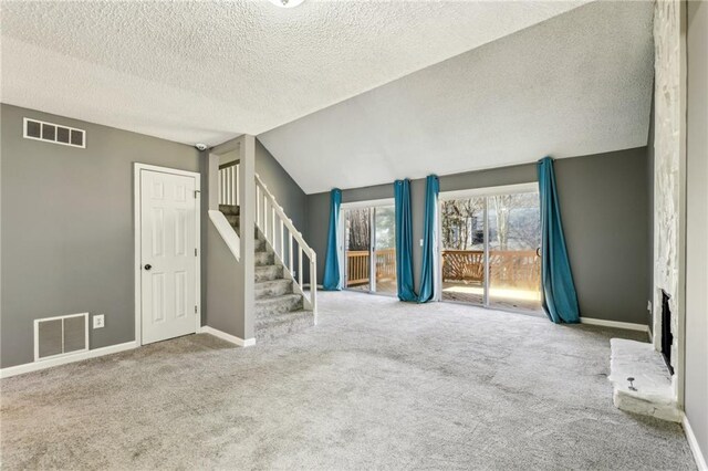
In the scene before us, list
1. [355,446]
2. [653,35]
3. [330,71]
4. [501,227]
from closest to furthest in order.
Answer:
[355,446], [330,71], [653,35], [501,227]

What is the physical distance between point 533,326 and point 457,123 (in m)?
3.04

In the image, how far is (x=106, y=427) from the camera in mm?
2041

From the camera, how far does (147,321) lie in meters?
3.71

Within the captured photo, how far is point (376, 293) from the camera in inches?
274

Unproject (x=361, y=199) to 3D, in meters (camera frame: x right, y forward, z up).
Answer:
(0.16, 7.16, 0.80)

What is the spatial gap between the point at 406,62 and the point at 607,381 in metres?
3.00

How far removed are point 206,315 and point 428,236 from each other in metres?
3.86

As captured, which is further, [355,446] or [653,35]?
[653,35]

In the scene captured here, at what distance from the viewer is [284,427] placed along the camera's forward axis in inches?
80.0

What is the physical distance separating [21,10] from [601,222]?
594 centimetres

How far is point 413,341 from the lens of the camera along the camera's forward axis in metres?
3.80

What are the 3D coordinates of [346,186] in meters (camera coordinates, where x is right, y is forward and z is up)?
(-0.16, 7.25, 1.11)

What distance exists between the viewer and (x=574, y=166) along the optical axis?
4.66m

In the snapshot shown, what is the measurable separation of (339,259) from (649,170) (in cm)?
543

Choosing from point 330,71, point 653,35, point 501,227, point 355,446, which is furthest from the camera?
point 501,227

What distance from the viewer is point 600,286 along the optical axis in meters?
4.47

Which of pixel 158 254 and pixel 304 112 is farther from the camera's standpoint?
pixel 158 254

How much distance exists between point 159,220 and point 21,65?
1.88m

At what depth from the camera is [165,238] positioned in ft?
12.7

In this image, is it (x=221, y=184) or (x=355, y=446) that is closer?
(x=355, y=446)

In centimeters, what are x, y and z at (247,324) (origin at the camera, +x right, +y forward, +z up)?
(-121, 363, -101)

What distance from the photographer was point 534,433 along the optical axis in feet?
6.40
